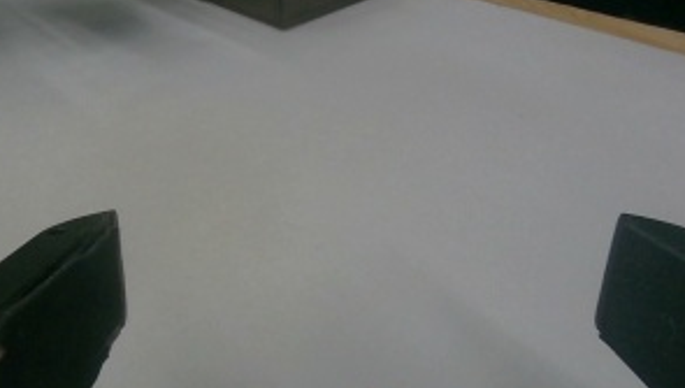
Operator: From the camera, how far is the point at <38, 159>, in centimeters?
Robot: 25 cm
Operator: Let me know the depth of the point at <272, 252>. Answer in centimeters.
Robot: 21 cm
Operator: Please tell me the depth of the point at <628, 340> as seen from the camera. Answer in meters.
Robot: 0.09 m
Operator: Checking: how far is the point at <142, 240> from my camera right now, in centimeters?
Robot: 21 cm
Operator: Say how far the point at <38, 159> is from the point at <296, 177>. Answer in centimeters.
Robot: 14 cm
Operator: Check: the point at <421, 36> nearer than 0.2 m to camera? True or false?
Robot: False
